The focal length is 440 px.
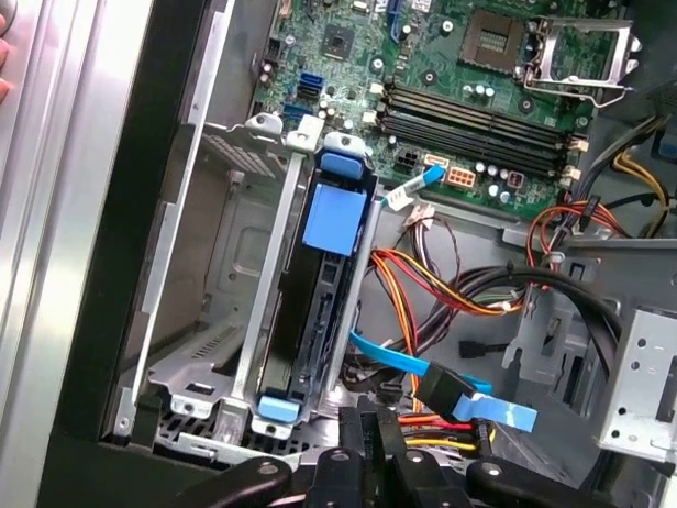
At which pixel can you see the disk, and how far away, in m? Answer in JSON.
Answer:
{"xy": [317, 307], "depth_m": 0.186}

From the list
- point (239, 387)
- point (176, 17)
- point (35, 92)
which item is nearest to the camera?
point (176, 17)

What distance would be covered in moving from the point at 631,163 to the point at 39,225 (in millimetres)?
431

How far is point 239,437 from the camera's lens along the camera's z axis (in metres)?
0.182

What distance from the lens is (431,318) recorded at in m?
0.274

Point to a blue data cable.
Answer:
[465, 396]

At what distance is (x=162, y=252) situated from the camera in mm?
171

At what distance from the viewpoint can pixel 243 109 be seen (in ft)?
1.008

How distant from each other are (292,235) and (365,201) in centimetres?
3.5

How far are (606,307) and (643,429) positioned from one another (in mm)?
71

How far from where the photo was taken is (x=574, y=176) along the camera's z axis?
0.302 metres

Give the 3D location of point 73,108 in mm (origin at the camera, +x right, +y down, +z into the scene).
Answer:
(-205, -113, 336)

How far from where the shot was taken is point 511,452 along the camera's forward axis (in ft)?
0.815

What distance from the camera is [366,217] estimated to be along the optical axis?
191mm

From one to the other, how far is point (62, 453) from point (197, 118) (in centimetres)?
14.0

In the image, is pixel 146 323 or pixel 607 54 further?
pixel 607 54

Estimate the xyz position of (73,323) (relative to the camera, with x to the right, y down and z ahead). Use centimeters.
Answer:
(-20.9, 5.5, 34.1)

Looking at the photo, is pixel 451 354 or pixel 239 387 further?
pixel 451 354

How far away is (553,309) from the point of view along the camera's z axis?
282 millimetres
